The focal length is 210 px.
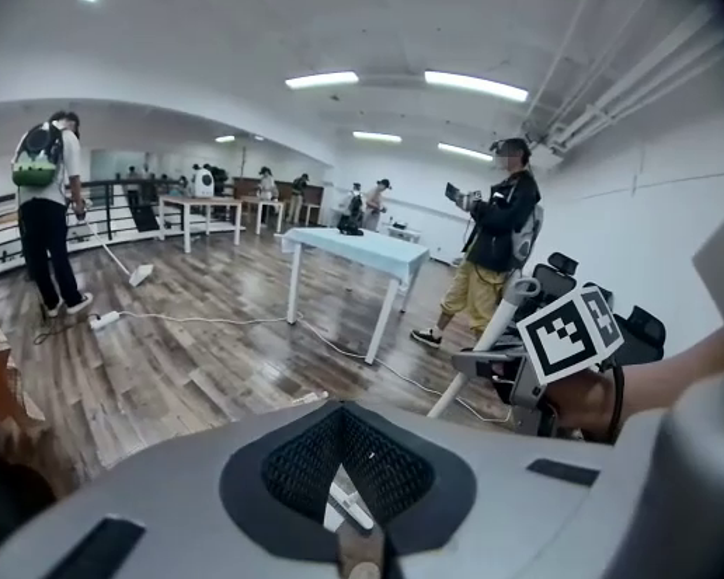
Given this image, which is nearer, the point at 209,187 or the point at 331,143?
the point at 209,187

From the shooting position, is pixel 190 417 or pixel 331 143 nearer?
pixel 190 417

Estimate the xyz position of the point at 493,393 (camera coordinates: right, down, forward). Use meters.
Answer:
(1.040, 0.796, 1.441)

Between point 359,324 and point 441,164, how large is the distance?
556.9 centimetres

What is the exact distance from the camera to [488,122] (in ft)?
11.21

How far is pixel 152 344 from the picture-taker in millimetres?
956

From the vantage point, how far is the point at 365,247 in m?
1.26

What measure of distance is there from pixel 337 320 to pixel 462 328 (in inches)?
60.30

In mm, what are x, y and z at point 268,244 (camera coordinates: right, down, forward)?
(-1676, -830, 3580)

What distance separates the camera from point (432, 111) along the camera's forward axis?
3.73 meters

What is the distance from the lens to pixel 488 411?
4.122 ft

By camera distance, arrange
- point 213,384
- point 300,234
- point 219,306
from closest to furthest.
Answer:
point 213,384, point 300,234, point 219,306

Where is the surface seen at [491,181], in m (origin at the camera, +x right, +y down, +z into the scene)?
(3.517, -2.888, 4.995)

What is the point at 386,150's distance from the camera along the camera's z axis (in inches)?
223.41

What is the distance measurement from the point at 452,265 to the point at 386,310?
560.5 centimetres

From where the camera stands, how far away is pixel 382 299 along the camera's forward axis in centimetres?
262.0

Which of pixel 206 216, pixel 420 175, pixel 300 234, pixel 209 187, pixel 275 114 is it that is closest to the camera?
pixel 300 234

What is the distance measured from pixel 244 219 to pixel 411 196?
185.14 inches

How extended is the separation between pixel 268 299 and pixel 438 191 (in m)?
5.60

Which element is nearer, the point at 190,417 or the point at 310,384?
the point at 190,417

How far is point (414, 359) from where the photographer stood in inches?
64.46

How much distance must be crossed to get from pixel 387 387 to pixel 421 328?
1002mm

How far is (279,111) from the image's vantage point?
12.552 feet
